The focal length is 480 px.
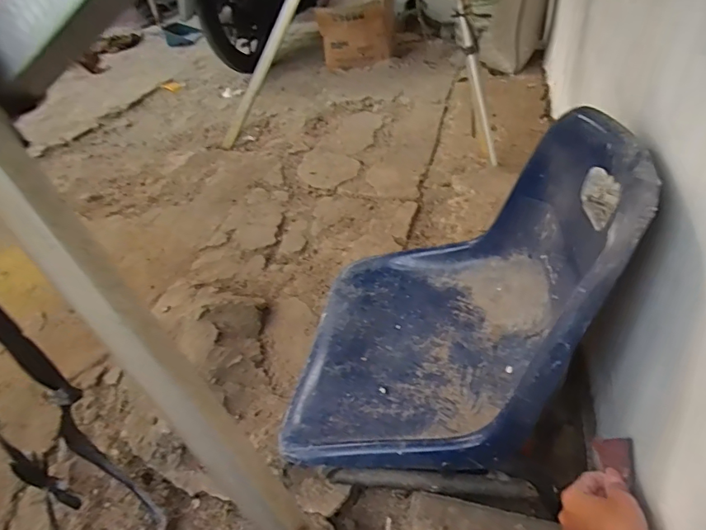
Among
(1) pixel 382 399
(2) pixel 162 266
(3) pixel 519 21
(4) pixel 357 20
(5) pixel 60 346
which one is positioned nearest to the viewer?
(1) pixel 382 399

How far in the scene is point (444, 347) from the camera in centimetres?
81.1

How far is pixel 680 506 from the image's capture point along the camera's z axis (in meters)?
0.42

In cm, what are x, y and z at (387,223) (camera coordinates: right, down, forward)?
(8.9, -10.9, 125.4)

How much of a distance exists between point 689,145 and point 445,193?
0.89 meters

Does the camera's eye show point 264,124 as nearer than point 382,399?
No

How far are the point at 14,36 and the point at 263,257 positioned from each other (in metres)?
0.97

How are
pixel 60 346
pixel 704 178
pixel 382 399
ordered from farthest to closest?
pixel 60 346 → pixel 382 399 → pixel 704 178

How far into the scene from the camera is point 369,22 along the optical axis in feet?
7.52

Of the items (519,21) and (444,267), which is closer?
(444,267)

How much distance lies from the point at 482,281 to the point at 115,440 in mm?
712

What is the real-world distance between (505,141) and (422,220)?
0.54m

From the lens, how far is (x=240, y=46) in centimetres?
265.0

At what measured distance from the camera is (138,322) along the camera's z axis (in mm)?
285

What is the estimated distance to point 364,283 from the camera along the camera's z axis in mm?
973

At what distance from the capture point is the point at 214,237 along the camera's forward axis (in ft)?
4.19

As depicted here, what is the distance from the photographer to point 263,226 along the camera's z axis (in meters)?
1.32

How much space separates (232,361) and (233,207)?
60.2 centimetres

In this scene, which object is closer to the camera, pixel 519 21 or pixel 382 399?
pixel 382 399

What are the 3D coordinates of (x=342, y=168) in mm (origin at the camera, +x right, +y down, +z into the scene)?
(-33, -309, 1546)

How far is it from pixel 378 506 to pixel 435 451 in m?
0.19

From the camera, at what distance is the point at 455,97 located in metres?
1.95

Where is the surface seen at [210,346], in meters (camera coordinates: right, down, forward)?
(-0.273, 0.156, 0.924)
